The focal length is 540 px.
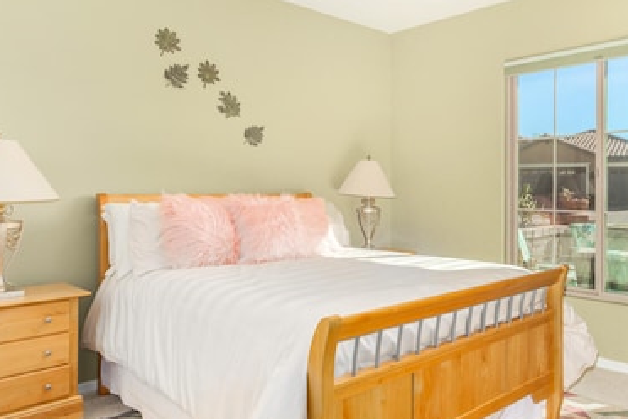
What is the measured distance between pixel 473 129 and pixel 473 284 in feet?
7.26

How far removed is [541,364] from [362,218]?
90.0 inches

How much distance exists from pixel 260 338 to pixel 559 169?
2.73 m

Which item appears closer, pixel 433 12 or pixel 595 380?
pixel 595 380

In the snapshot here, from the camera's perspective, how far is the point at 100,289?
3.18m

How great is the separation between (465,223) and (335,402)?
2.86 meters

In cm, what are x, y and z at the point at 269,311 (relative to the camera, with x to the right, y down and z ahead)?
(-15, 37, 200)

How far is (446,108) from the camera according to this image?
4380 millimetres

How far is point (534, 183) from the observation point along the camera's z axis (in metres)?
3.85

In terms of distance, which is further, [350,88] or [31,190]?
[350,88]

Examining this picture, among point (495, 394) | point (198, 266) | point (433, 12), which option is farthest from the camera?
point (433, 12)

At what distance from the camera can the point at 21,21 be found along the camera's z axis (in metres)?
3.11

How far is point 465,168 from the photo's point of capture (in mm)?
4245

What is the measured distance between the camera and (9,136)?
3.09 m

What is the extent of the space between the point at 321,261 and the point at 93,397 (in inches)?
58.1

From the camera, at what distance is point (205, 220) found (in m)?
3.04

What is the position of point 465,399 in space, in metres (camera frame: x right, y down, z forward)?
(0.61, 0.76, 2.11)

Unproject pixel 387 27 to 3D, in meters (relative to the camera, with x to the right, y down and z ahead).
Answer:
(0.66, -1.61, 4.71)

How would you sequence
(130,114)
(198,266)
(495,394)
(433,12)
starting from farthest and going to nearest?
(433,12) > (130,114) > (198,266) > (495,394)

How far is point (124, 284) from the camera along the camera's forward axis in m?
2.93

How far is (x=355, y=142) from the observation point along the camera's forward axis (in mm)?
4645

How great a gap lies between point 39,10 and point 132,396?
2.12 metres

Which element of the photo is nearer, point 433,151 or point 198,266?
point 198,266
